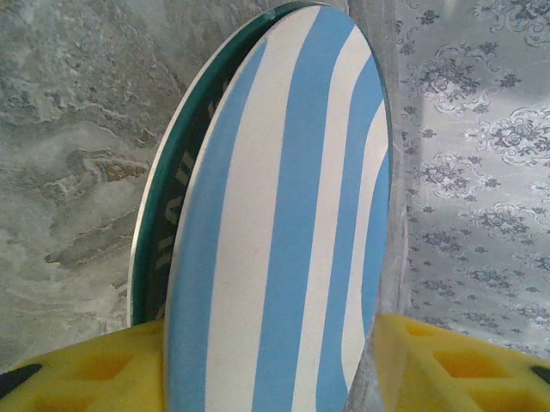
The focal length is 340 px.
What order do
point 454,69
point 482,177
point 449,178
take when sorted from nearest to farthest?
point 454,69, point 482,177, point 449,178

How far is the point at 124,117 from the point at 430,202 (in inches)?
15.73

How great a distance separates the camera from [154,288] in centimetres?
8.3

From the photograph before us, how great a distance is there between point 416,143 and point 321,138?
29.2 cm

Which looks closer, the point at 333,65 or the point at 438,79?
the point at 333,65

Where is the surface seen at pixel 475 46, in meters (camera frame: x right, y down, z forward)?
(0.164, -0.134, 0.278)

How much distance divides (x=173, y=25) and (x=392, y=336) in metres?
0.109

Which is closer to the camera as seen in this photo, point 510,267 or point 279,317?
point 279,317

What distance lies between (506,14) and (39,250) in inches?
12.93

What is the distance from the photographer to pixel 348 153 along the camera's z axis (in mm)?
143

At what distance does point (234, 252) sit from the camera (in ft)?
0.266

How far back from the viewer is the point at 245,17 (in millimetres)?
130

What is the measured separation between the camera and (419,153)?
37.8 centimetres

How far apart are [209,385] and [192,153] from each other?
5.6cm

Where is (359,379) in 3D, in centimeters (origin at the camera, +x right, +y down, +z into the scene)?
(8.7, 18.8, 36.4)

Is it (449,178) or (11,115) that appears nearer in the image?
(11,115)

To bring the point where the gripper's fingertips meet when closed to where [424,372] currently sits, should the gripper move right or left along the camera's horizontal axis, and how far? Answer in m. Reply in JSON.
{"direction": "right", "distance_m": 0.026}

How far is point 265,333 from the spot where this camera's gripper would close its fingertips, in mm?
9

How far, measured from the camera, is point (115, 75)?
93mm

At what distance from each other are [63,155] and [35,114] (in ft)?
0.037

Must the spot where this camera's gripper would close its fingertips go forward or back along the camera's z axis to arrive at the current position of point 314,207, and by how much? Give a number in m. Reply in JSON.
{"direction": "forward", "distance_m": 0.027}

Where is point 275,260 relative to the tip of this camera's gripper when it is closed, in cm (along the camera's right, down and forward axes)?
(-0.2, -1.9, 0.7)

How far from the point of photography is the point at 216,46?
0.396 feet

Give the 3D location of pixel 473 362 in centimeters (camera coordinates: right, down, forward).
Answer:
(4.1, 3.3, 7.0)

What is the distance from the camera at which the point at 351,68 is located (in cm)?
13.1

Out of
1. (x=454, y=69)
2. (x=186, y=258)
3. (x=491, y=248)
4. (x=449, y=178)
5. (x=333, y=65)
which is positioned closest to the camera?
(x=186, y=258)

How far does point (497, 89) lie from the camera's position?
293mm
